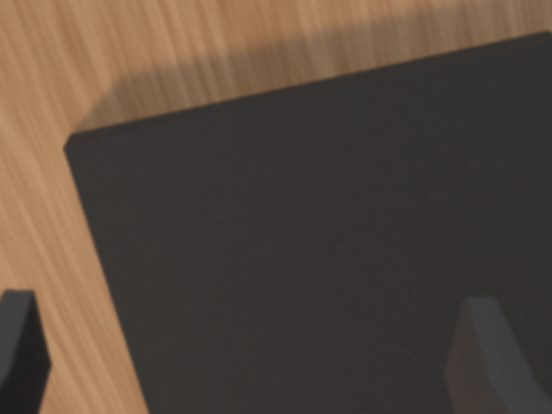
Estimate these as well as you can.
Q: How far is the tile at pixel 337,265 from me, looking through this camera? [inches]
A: The tile at pixel 337,265 has a depth from the camera of 6.8in.
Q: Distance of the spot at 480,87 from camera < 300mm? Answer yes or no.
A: yes
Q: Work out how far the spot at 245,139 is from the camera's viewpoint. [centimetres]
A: The range from the camera to the spot at 245,139 is 15.8cm.
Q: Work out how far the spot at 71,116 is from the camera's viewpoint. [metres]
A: Relative to the camera, the spot at 71,116 sits at a depth of 0.163m.
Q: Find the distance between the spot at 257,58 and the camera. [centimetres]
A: The spot at 257,58 sits 16.1cm from the camera.
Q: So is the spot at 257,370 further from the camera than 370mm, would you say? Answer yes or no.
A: no
